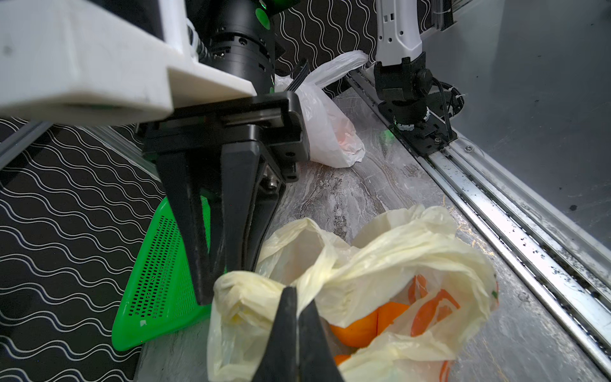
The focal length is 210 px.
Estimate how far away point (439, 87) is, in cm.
39.8
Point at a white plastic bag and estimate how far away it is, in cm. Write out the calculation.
Location: (406, 248)
Edge pixels: (214, 293), (496, 293)
Size in the image = 496 - 214 = 282 px
True size ≈ 15.7 cm
Distance = focal length * true size / size in the image = 210 * 15.7 / 282 = 11.7 cm
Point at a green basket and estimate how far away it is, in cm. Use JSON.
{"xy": [160, 308], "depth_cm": 49.6}
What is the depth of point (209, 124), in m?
0.117
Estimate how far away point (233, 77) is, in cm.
9.9
